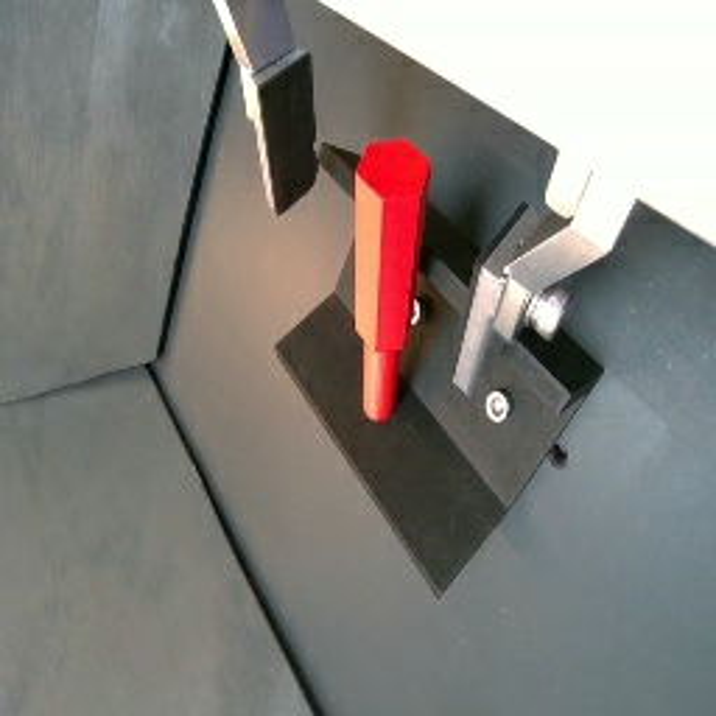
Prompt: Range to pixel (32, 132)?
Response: Roughly 31 cm.

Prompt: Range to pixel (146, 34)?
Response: Roughly 28 cm.

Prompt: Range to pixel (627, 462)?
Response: Roughly 16 cm.

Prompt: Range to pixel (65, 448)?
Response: Roughly 38 cm.

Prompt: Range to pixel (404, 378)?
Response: Roughly 21 cm.

